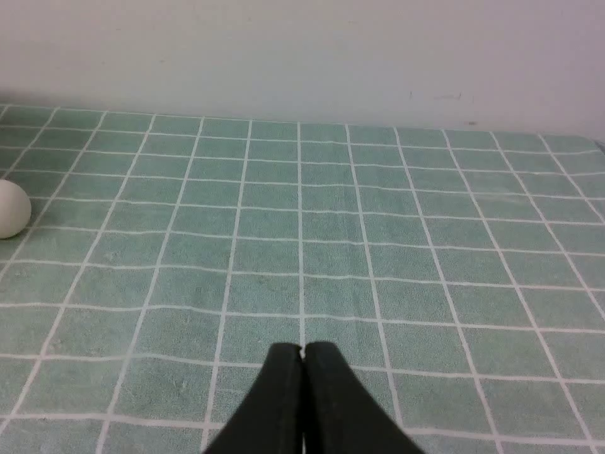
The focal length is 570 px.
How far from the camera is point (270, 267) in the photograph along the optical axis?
37.8 centimetres

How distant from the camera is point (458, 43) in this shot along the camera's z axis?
53.2 centimetres

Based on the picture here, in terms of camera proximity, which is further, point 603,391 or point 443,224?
point 443,224

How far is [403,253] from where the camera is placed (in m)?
0.405

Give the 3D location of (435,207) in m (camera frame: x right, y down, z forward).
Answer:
(0.105, -0.015, 0.457)

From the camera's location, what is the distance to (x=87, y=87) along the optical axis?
0.544 meters

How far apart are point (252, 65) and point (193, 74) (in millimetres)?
57

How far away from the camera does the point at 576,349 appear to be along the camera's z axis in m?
0.345

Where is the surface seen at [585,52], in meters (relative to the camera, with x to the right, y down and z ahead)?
(0.260, -0.161, 0.543)

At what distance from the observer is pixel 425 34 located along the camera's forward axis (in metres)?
0.526

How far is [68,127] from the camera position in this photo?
1.695ft

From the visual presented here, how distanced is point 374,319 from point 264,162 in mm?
196

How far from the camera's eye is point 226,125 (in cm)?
54.0

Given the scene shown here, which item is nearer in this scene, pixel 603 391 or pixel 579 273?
pixel 603 391

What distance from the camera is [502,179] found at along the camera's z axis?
0.500m

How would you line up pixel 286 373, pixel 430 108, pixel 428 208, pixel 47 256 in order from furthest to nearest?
pixel 430 108, pixel 428 208, pixel 47 256, pixel 286 373

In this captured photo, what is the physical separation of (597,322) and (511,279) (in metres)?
0.056

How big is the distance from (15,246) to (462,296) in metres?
0.296

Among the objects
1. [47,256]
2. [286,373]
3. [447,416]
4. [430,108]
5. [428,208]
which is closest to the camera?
[286,373]

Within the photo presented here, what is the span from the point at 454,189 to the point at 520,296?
129 mm

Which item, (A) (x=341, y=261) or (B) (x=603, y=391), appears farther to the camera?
(A) (x=341, y=261)

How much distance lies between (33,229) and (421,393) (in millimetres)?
278

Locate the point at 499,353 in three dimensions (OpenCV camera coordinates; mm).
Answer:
(113, 73, 336)
